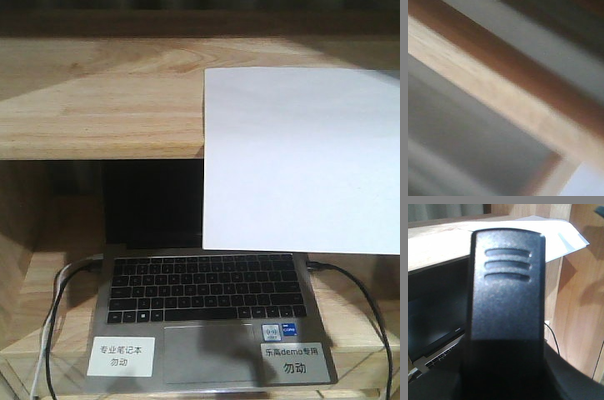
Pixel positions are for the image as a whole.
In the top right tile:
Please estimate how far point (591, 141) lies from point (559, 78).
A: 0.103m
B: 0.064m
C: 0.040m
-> C
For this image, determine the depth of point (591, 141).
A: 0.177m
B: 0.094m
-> A
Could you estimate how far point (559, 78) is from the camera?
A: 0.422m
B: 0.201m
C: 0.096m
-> B
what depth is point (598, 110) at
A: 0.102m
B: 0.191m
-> B
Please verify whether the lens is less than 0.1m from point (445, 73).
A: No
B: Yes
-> A
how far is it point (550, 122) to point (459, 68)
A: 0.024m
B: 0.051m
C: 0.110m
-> B
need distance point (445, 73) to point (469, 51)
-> 0.020m.
